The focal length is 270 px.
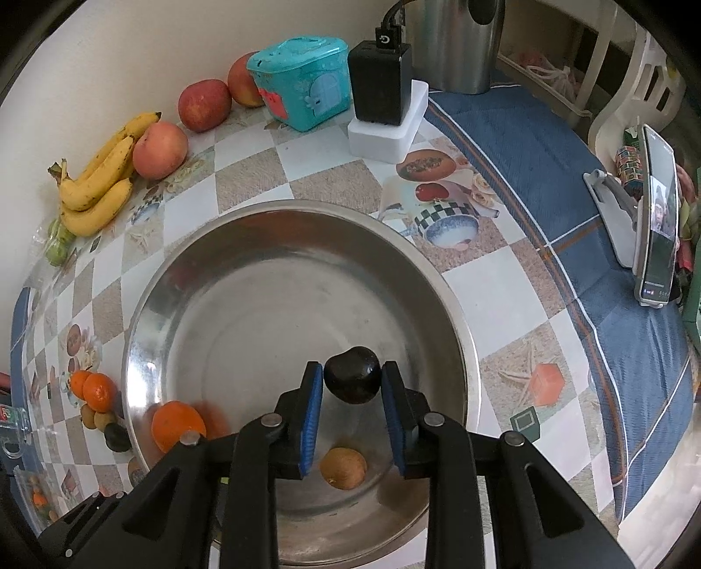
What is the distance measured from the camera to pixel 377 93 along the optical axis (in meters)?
0.149

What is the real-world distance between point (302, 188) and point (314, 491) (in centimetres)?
21.9

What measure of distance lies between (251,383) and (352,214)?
0.403 feet

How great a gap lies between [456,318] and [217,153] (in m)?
0.278

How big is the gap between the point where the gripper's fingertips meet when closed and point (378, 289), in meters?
0.057

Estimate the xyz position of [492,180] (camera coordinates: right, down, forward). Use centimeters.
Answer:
(11.9, -10.0, 18.5)

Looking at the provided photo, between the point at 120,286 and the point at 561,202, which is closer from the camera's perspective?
the point at 561,202

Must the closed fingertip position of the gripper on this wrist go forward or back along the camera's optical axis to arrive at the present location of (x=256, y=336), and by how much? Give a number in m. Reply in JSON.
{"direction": "forward", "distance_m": 0.040}

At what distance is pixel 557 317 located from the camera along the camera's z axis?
14.7 centimetres

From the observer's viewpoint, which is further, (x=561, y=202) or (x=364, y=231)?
(x=561, y=202)

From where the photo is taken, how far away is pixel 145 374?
151mm

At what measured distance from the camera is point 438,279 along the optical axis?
0.433 feet

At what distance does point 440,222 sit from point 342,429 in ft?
0.500

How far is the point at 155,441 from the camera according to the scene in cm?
13.5

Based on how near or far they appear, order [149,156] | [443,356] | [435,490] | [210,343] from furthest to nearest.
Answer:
[149,156] > [210,343] > [443,356] > [435,490]

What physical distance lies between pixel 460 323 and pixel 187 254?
177 millimetres

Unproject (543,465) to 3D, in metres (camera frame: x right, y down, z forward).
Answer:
(0.055, 0.047, 0.051)

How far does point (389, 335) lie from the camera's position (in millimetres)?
158

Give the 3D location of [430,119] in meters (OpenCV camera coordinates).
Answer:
(0.081, -0.181, 0.215)

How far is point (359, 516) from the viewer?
0.400ft

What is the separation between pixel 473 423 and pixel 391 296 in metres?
0.085

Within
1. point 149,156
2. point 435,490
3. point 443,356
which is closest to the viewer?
point 435,490

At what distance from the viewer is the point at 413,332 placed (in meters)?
0.151

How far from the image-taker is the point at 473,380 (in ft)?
0.378

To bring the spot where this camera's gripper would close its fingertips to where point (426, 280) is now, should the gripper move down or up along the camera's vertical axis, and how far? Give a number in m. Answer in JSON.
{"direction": "up", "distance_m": 0.047}

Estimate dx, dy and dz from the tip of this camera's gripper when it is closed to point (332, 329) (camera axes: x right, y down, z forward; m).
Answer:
(-0.011, -0.019, 0.036)

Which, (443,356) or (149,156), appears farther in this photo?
(149,156)
